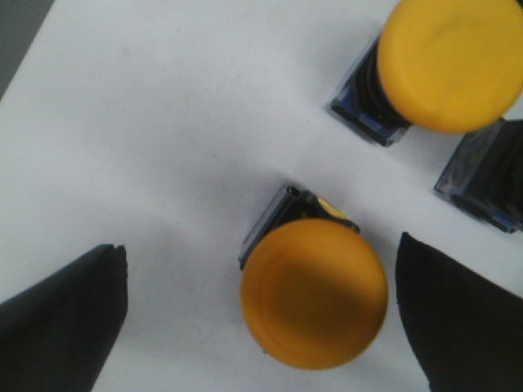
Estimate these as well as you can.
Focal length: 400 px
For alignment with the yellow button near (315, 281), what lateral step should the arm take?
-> right by 1.4 centimetres
